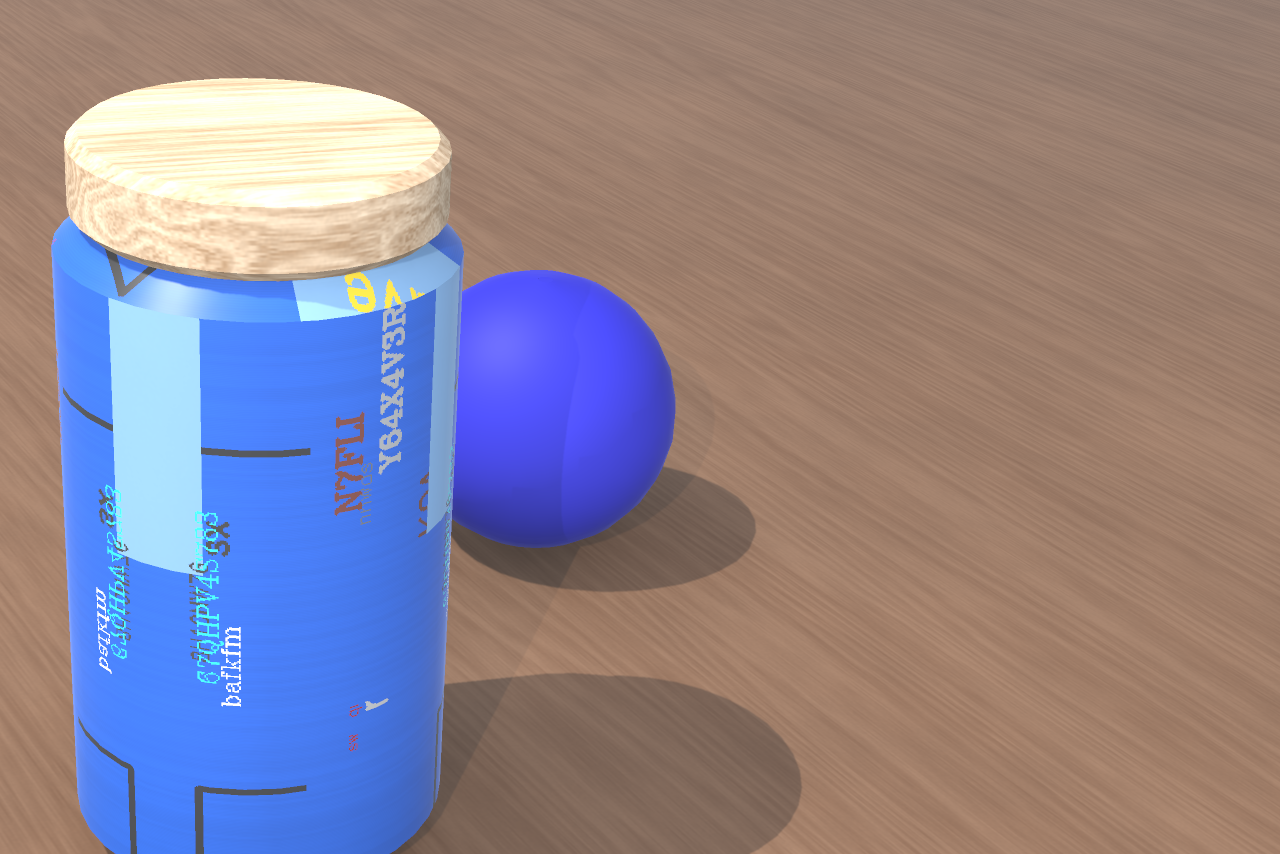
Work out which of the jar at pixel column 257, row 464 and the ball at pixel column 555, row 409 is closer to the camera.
the jar
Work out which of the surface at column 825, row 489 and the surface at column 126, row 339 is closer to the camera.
the surface at column 126, row 339
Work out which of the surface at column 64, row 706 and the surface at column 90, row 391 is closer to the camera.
the surface at column 90, row 391
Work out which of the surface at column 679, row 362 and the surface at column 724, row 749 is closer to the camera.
the surface at column 724, row 749
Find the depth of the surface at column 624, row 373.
18.4 inches
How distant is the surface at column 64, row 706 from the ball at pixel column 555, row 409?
4.8 inches
